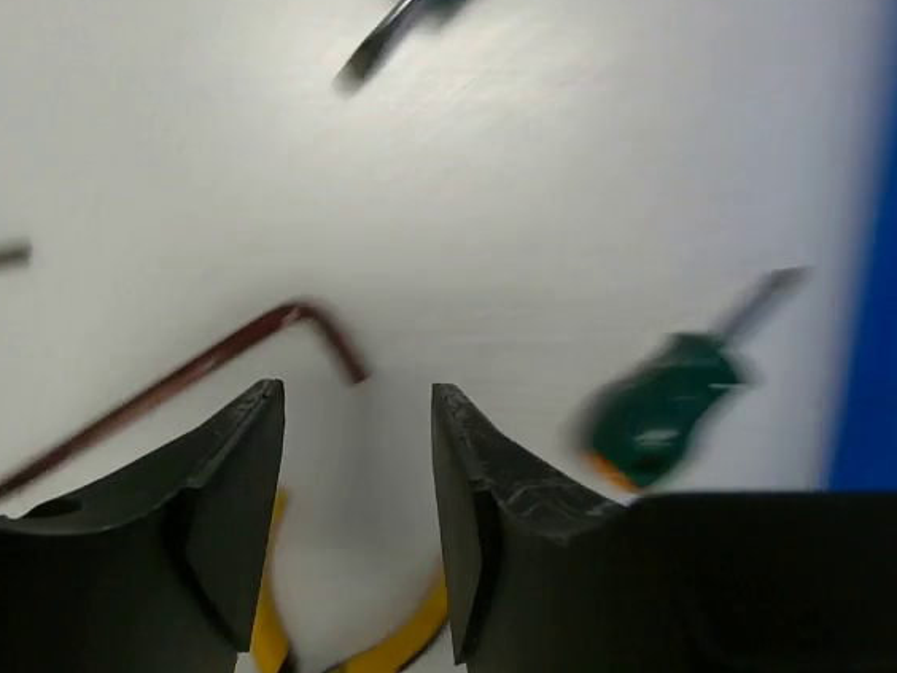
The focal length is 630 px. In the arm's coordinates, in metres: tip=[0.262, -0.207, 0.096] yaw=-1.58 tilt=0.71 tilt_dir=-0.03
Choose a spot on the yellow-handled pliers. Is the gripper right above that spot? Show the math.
Yellow-handled pliers: at (363, 670)
Where the gripper would land: (359, 336)
Offset right in the image ≈ 0.001 m
Offset up in the image ≈ -0.133 m
Image right, in the arm's axes = (cos(yaw), sin(yaw)) = (cos(-1.58), sin(-1.58)) = (-0.009, -1.000)
Image up, in the arm's axes = (-sin(yaw), cos(yaw)) = (1.000, -0.009)
Move = offset right * image right + offset up * image up = 0.001 * (-0.009, -1.000) + (-0.133) * (1.000, -0.009) = (-0.133, 0.000) m
Target = tip + move = (0.262, -0.207) + (-0.133, 0.000) = (0.129, -0.207) m
Length of the move = sqrt((-0.133)^2 + 0.000^2) = 0.133 m
Lined up (within 0.02 m)? 0.133 >= 0.02, so no
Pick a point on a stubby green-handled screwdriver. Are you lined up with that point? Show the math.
Stubby green-handled screwdriver: at (641, 419)
Where the gripper would land: (359, 336)
Offset right in the image ≈ 0.091 m
Offset up in the image ≈ -0.021 m
Image right, in the arm's axes = (cos(yaw), sin(yaw)) = (cos(-1.58), sin(-1.58)) = (-0.009, -1.000)
Image up, in the arm's axes = (-sin(yaw), cos(yaw)) = (1.000, -0.009)
Move = offset right * image right + offset up * image up = 0.091 * (-0.009, -1.000) + (-0.021) * (1.000, -0.009) = (-0.022, -0.091) m
Target = tip + move = (0.262, -0.207) + (-0.022, -0.091) = (0.240, -0.298) m
Length of the move = sqrt((-0.022)^2 + (-0.091)^2) = 0.094 m
Lined up (within 0.02 m)? 0.094 >= 0.02, so no
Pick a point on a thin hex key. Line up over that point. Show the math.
Thin hex key: at (288, 312)
Where the gripper would land: (359, 336)
Offset right in the image ≈ -0.026 m
Offset up in the image ≈ 0.009 m
Image right, in the arm's axes = (cos(yaw), sin(yaw)) = (cos(-1.58), sin(-1.58)) = (-0.009, -1.000)
Image up, in the arm's axes = (-sin(yaw), cos(yaw)) = (1.000, -0.009)
Move = offset right * image right + offset up * image up = -0.026 * (-0.009, -1.000) + 0.009 * (1.000, -0.009) = (0.009, 0.026) m
Target = tip + move = (0.262, -0.207) + (0.009, 0.026) = (0.271, -0.181) m
Length of the move = sqrt(0.009^2 + 0.026^2) = 0.028 m
Lined up before the move (within 0.02 m)? 0.028 >= 0.02, so no
